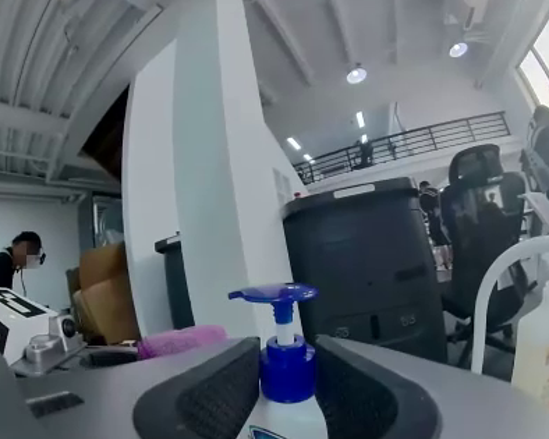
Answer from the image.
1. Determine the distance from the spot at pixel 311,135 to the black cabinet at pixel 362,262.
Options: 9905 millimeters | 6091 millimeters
6091 millimeters
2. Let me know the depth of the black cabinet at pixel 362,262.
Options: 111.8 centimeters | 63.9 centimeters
63.9 centimeters
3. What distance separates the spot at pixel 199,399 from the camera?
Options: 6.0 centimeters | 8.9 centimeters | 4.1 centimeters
6.0 centimeters
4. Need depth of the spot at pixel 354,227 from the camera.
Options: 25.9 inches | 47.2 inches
25.9 inches
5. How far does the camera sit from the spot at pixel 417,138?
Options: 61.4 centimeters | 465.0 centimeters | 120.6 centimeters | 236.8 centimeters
465.0 centimeters
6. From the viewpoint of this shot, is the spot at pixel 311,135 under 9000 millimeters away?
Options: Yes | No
Yes
